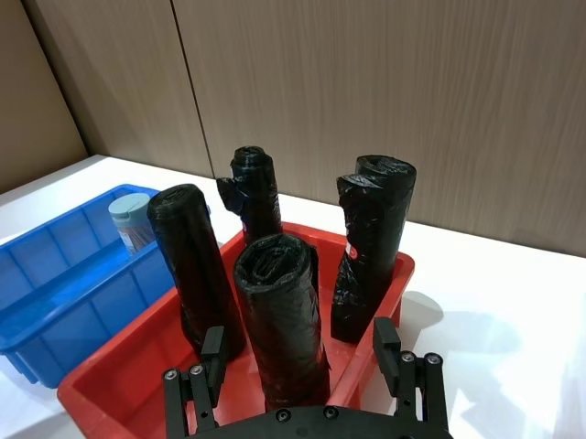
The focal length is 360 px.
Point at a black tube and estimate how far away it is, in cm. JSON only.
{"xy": [281, 315], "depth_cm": 18.0}
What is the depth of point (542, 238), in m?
0.41
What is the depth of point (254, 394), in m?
0.30
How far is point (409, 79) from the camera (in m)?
0.40
